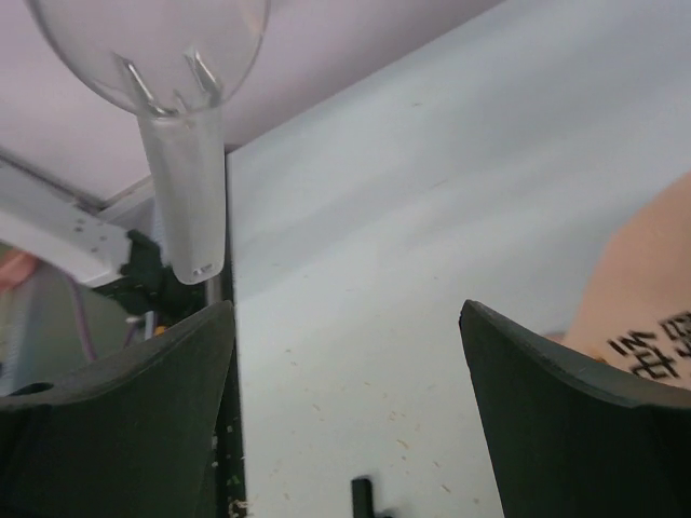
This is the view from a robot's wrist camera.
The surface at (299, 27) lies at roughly 63.5 cm from the camera.
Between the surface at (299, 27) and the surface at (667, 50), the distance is 46.9 cm.
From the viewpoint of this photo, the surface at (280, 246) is 60.0 cm away.
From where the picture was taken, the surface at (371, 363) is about 46.7 cm away.
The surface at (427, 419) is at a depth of 41.6 cm.
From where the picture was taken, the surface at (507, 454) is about 10.6 cm away.
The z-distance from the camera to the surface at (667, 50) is 45.2 cm.
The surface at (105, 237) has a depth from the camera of 48.1 cm.
